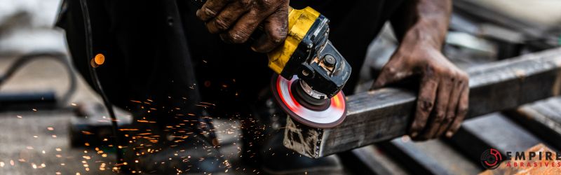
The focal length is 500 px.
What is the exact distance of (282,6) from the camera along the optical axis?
123 centimetres

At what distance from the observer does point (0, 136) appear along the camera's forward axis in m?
2.26

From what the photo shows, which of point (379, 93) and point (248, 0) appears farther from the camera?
point (379, 93)

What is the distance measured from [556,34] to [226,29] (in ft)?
9.26

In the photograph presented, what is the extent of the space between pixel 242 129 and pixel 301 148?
737 mm

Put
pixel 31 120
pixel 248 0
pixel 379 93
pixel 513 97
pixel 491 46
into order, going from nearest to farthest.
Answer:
1. pixel 248 0
2. pixel 379 93
3. pixel 513 97
4. pixel 31 120
5. pixel 491 46

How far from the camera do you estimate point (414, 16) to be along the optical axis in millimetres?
2035

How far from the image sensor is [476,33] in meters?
3.40

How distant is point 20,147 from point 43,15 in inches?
82.7

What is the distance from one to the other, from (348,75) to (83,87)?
2.30 meters

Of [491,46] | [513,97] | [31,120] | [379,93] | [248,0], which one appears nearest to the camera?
[248,0]

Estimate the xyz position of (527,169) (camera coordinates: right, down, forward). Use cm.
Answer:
(75, 25, 153)

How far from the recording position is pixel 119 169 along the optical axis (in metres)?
1.92

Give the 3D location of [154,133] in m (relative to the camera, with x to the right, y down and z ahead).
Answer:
(-0.46, 0.17, 1.82)

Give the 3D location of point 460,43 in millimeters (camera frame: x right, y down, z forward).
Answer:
(1151, -280, 3213)

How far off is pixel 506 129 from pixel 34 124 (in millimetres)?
2236

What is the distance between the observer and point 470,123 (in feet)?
7.61

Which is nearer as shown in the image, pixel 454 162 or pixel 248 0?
pixel 248 0

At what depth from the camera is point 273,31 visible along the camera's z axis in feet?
4.02

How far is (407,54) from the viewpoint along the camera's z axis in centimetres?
181

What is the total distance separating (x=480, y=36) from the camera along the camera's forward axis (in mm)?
3270

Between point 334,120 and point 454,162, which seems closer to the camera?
point 334,120

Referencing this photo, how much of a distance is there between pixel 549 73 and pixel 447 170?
0.59m
